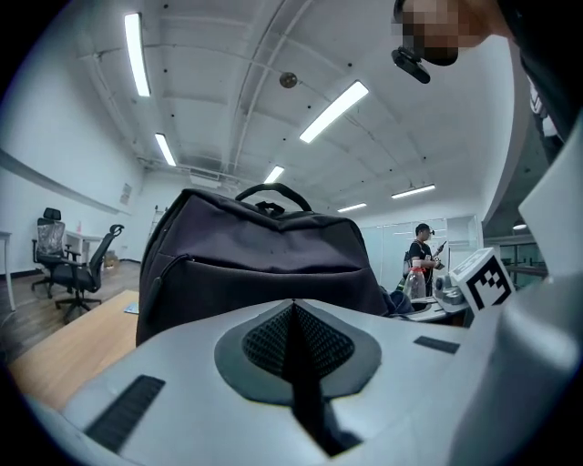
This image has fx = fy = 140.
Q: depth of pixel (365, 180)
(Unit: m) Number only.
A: 4.26
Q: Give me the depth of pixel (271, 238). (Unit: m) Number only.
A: 0.17
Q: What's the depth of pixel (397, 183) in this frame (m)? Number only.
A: 3.92
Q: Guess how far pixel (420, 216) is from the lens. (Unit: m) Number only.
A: 3.64
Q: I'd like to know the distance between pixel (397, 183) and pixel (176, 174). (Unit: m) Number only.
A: 7.43
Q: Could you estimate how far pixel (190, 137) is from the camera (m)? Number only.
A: 2.57
